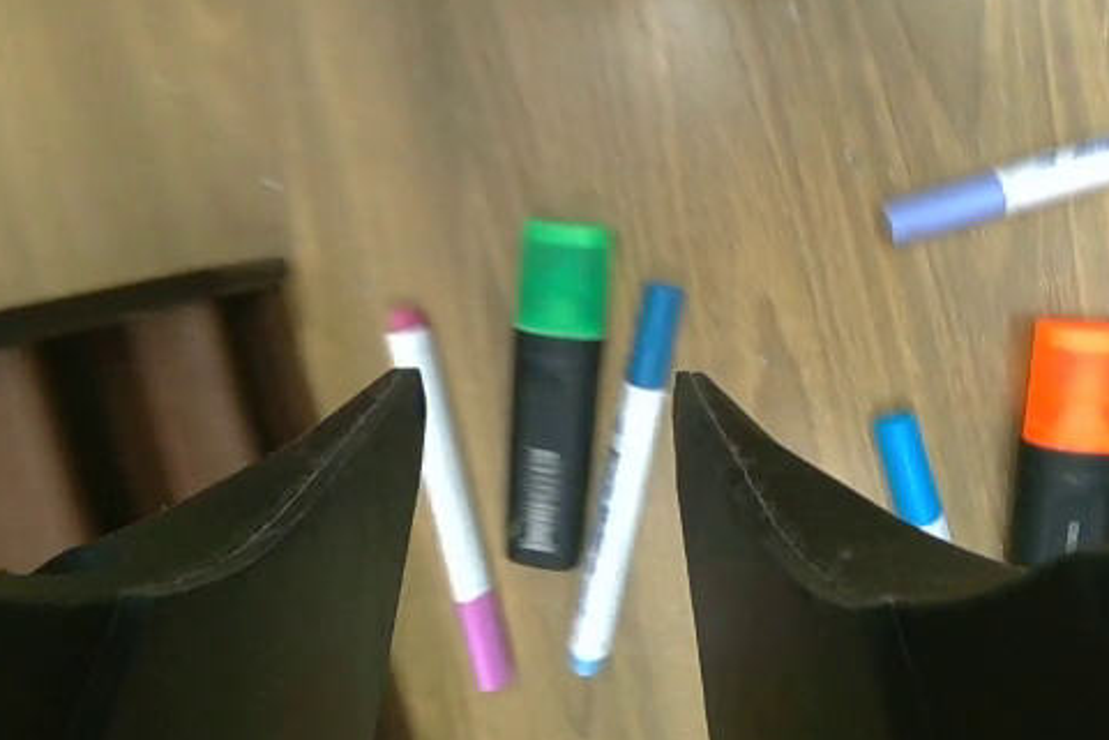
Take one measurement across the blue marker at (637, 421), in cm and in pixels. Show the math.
Physical size ≈ 12.4 cm
Edge pixels: (586, 675), (666, 284)
Apparent size = √((666 - 586)² + (675 - 284)²) = 399 px
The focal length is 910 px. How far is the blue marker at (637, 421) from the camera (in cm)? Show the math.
Distance from the camera = focal length × physical size / apparent size = 910 × 12.4 / 399 = 28.3 cm
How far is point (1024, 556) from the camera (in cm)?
24.6
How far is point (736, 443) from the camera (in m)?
0.108
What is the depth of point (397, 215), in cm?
28.3
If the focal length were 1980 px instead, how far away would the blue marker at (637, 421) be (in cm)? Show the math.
Distance from the camera = focal length × physical size / apparent size = 1980 × 12.4 / 399 = 61.5 cm
